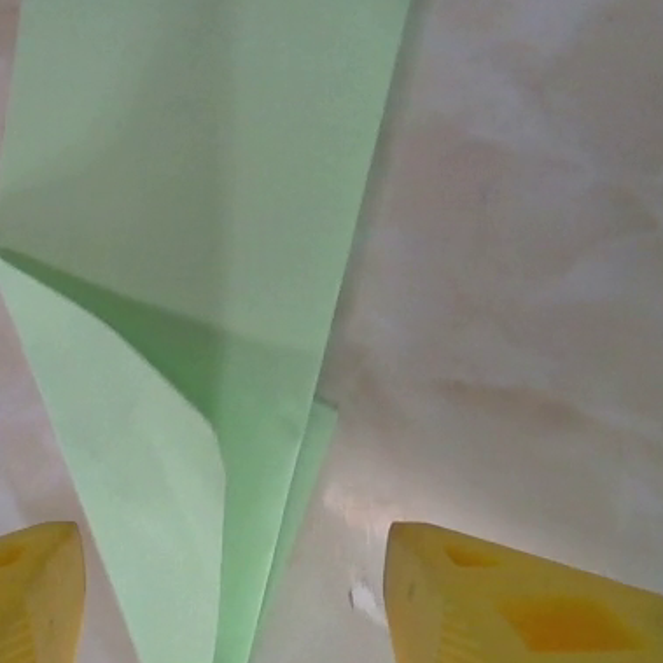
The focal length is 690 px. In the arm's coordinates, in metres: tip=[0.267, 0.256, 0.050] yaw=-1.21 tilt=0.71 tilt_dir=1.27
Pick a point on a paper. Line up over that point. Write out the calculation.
Paper: pixel (196, 203)
Spot straight below the gripper: (353, 484)
Gap right in the image ≈ -0.034 m
Gap up in the image ≈ 0.052 m
Image right, in the arm's axes = (cos(yaw), sin(yaw)) = (cos(-1.21), sin(-1.21)) = (0.353, -0.936)
Image up, in the arm's axes = (-sin(yaw), cos(yaw)) = (0.936, 0.353)
Move = gap right × image right + gap up × image up = -0.034 × (0.353, -0.936) + 0.052 × (0.936, 0.353) = (0.037, 0.050) m
Goal = tip + move = (0.267, 0.256) + (0.037, 0.050) = (0.304, 0.306) m
Distance to move = √(0.037² + 0.050²) = 0.062 m
Lined up before moving (within 0.02 m)? 0.062 ≥ 0.02, so no
